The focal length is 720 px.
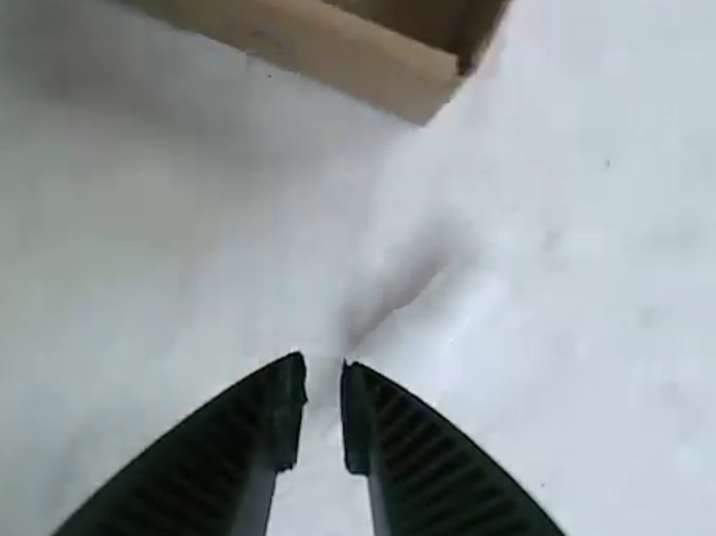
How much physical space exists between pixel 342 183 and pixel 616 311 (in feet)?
0.26

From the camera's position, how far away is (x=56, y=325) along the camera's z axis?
0.19m

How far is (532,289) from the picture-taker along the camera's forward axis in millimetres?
189

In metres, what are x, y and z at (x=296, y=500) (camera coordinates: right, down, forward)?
(-0.016, 0.062, 0.190)

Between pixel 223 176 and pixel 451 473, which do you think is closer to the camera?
pixel 451 473

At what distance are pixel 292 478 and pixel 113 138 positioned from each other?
10.1cm

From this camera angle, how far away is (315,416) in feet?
0.62

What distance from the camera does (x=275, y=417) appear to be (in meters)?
0.12

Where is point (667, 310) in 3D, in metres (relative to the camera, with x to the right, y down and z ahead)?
(0.080, 0.011, 0.190)

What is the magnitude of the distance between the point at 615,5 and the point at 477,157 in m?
0.05

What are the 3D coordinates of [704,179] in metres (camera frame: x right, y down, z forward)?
(0.089, -0.022, 0.189)

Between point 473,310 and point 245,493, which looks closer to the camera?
point 245,493

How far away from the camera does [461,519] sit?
9.4 centimetres

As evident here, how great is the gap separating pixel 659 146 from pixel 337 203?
84 mm

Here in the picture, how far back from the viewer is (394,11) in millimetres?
185

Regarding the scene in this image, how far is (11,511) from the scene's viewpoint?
0.619ft

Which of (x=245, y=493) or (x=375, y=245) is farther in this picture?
(x=375, y=245)

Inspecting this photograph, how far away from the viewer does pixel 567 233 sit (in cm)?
18.9

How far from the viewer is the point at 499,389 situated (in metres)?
0.19

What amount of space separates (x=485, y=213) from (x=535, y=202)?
0.01 meters
